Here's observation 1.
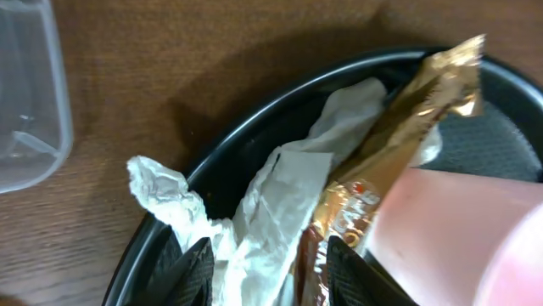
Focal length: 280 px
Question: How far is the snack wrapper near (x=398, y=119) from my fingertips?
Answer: Approx. 90 millimetres.

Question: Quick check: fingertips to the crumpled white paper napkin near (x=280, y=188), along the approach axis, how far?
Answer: Approx. 37 millimetres.

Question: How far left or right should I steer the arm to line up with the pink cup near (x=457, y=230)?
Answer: 69 millimetres to the right.

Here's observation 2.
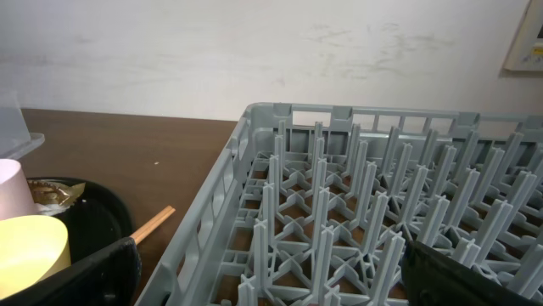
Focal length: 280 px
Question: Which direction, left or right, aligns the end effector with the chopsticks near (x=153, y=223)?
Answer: Left.

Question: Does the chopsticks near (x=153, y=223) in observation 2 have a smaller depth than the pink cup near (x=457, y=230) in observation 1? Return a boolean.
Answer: False

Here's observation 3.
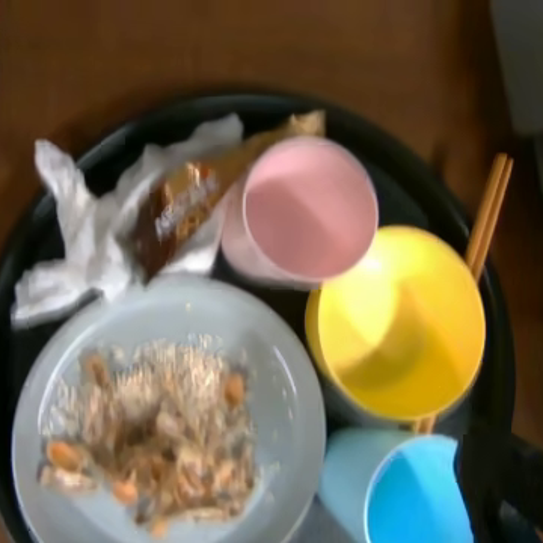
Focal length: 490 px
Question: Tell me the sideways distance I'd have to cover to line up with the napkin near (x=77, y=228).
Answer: 81 millimetres to the left.

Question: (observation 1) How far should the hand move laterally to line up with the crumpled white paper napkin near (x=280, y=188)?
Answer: 5 millimetres to the right.

